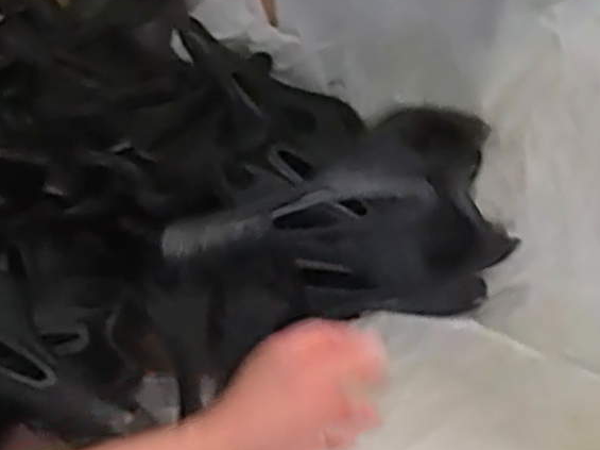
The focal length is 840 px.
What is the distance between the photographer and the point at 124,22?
110.5 centimetres

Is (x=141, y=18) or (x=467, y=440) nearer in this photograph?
(x=467, y=440)

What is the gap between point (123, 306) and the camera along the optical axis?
0.791 meters

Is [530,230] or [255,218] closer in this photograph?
[255,218]

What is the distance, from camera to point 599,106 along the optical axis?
676 mm

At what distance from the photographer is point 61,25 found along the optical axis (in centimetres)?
114.5

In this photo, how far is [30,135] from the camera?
0.888 meters

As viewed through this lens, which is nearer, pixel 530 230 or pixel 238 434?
pixel 238 434

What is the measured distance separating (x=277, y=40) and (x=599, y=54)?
1.371 ft

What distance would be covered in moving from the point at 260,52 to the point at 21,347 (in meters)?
0.435

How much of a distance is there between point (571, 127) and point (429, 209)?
17.1 cm

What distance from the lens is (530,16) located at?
2.183ft

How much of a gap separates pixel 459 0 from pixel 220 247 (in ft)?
1.053

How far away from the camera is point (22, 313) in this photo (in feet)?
2.500

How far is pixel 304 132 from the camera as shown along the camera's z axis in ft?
2.800

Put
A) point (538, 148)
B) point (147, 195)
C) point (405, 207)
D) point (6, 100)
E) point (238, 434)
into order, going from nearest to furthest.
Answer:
point (238, 434) → point (405, 207) → point (538, 148) → point (147, 195) → point (6, 100)

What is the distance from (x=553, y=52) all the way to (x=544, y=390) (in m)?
0.281

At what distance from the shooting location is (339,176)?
644 millimetres

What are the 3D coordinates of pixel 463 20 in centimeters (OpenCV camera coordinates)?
(15.4, -19.2, 77.5)

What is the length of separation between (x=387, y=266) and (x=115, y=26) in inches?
24.76

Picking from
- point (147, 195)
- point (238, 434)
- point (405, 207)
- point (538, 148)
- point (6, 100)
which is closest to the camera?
point (238, 434)

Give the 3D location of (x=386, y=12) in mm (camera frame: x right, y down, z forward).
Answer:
(88, -218, 848)

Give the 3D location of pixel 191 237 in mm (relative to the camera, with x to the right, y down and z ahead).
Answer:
(-87, 10, 683)
